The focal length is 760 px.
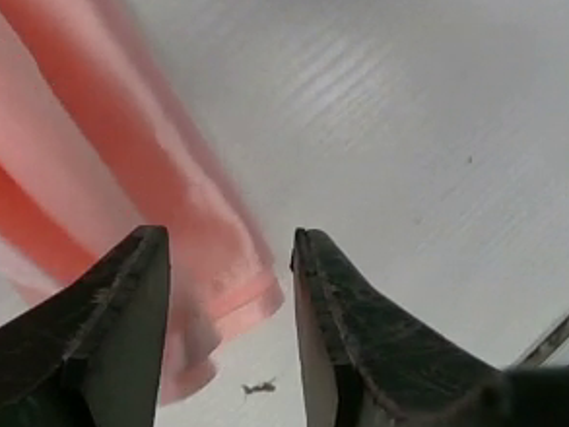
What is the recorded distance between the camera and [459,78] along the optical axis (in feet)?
0.903

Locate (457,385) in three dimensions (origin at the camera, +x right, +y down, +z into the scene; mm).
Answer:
(17, 17, 77)

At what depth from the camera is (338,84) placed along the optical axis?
0.868 feet

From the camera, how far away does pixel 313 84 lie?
262mm

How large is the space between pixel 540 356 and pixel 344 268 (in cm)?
22.4

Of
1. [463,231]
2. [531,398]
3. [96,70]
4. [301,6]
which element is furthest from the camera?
[463,231]

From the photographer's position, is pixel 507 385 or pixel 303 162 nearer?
pixel 507 385

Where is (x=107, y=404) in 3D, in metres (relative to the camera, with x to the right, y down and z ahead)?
(-0.020, 0.022, 0.088)

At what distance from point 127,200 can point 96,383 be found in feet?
0.519

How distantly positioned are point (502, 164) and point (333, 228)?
7.0cm

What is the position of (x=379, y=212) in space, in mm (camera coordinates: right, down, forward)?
(35, -1, 281)

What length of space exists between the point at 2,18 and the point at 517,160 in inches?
7.45

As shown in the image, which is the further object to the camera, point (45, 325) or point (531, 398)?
point (45, 325)

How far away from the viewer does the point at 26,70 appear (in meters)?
0.214

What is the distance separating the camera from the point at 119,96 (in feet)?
0.769

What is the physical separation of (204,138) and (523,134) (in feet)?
0.398

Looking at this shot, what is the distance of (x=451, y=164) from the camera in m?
0.283

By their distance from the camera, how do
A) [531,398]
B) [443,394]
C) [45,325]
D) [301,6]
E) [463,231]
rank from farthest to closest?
1. [463,231]
2. [301,6]
3. [45,325]
4. [443,394]
5. [531,398]

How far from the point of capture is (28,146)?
21.5cm

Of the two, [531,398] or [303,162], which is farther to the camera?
[303,162]

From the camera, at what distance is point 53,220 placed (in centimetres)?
22.7

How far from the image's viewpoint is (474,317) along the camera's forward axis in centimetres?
30.2

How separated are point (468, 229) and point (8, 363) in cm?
23.2
